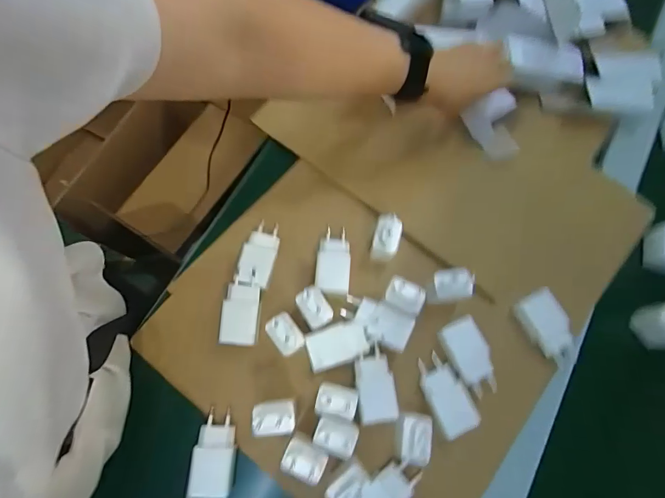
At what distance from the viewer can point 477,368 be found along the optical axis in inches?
16.00

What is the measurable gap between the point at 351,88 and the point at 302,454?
33.4 centimetres

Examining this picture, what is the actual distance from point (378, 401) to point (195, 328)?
219mm

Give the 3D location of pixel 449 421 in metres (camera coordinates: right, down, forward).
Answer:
(0.119, 0.177, 0.393)

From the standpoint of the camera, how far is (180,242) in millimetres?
739

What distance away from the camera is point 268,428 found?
354 millimetres

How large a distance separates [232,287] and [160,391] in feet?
0.744

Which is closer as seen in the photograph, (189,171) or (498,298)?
(498,298)

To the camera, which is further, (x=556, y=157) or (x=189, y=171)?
(x=189, y=171)

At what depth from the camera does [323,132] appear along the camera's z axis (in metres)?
0.504

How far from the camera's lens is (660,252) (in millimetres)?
478

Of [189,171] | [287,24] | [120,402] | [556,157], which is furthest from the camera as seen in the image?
[189,171]

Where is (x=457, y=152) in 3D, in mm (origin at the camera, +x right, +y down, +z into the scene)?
(158, -122, 485)

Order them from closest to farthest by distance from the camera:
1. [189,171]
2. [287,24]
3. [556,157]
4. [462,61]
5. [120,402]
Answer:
1. [287,24]
2. [120,402]
3. [462,61]
4. [556,157]
5. [189,171]

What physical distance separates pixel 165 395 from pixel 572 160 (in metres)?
0.628

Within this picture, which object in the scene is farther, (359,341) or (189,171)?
(189,171)

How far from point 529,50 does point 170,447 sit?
2.285ft

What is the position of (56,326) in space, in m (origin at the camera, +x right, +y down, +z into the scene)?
(-0.157, 0.044, 0.218)

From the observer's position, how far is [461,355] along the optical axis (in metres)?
0.413

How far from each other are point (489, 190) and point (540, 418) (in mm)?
267

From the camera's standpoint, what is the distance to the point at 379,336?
1.362 feet

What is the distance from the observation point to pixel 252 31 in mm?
260

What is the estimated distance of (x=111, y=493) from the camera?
45.6cm
